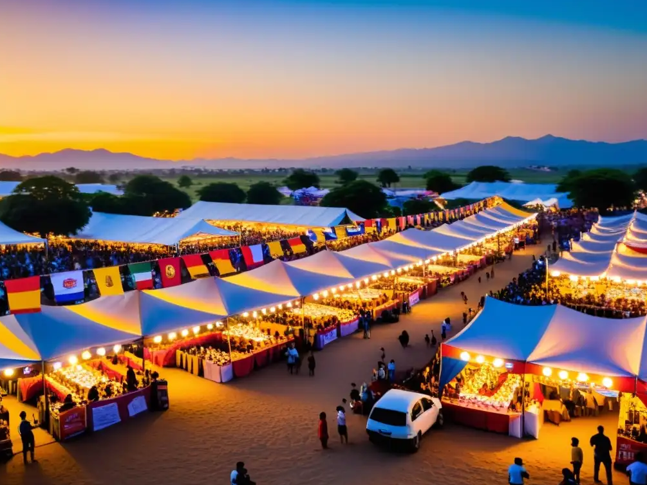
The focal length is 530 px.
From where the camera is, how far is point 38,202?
37663mm

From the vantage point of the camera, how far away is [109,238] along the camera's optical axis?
33542 millimetres

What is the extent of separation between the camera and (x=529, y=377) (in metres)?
11.4

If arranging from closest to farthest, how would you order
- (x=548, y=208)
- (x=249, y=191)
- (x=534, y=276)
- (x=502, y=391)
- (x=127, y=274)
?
(x=502, y=391), (x=127, y=274), (x=534, y=276), (x=548, y=208), (x=249, y=191)

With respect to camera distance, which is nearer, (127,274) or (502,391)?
(502,391)

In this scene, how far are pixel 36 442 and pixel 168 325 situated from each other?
11.8 ft

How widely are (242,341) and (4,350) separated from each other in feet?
19.2

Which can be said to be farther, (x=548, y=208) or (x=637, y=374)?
(x=548, y=208)

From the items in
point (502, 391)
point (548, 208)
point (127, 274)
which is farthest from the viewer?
point (548, 208)

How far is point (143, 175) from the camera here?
73474 mm

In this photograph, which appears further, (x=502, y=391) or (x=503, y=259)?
(x=503, y=259)

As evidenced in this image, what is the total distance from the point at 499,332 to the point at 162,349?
354 inches

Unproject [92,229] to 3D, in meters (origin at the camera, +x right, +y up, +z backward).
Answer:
(-15.74, 0.85, -36.33)

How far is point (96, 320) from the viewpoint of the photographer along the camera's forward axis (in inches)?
494

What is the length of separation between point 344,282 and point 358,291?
317 centimetres

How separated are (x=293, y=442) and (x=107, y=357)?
22.0 feet

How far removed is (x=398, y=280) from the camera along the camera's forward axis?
2288 cm

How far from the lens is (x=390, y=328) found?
17924 mm

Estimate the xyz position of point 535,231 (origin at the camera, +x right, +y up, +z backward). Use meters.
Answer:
(15.99, 0.85, -40.05)

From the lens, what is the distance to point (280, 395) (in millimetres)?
12494

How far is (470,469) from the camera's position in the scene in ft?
29.6

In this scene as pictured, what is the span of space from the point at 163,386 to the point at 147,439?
155cm

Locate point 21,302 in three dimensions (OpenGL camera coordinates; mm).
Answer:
(-6575, -1312, -11618)
